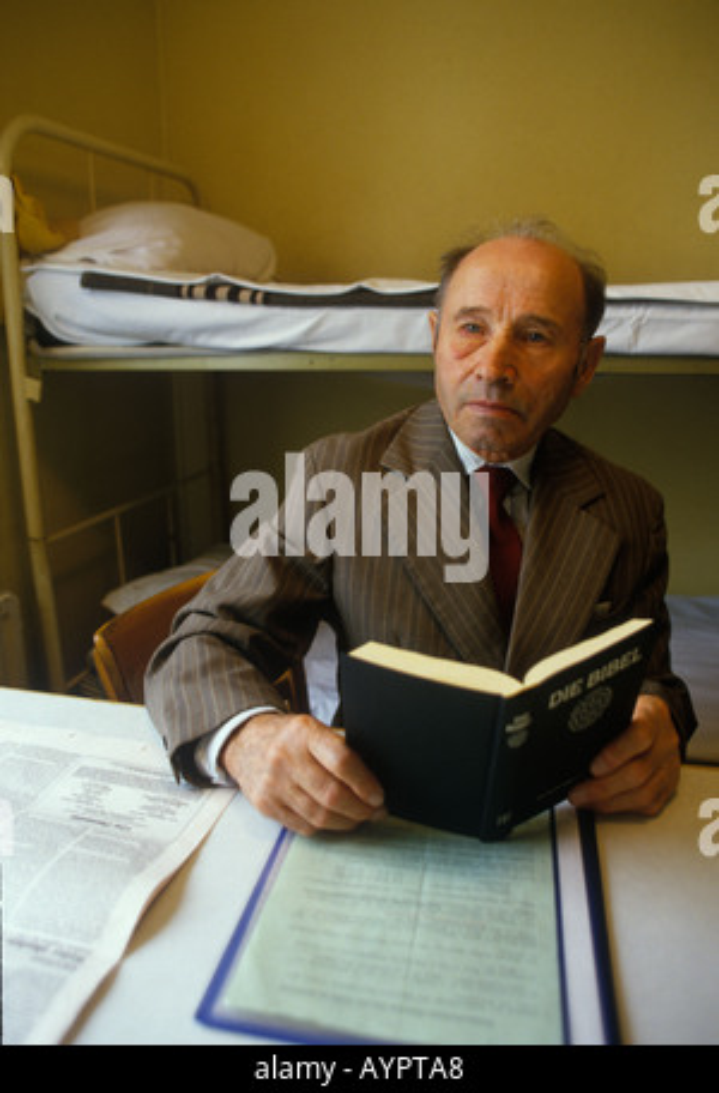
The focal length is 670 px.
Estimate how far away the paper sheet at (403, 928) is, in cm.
48.3
